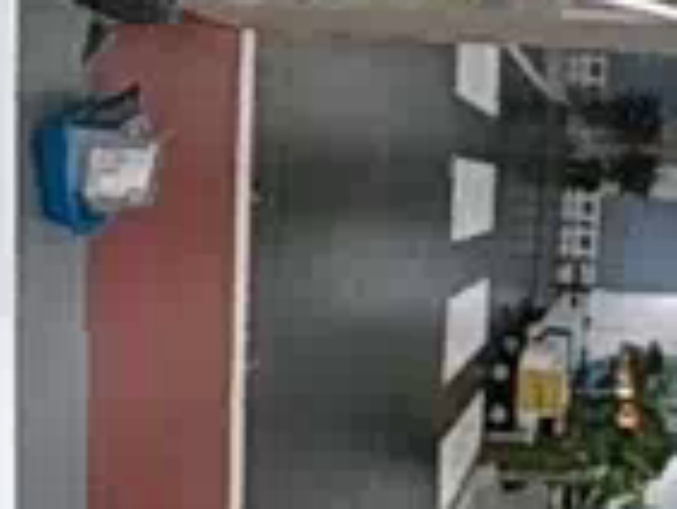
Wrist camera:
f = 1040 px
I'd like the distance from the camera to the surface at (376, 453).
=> About 510.6 cm from the camera.
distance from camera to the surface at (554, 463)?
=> Close to 863.8 cm.
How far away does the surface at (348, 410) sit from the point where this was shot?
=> 457.5 cm or so.
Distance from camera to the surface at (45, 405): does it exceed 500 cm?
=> Nope
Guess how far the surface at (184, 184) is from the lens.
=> Its depth is about 296.8 cm.
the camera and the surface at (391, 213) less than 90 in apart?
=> Nope
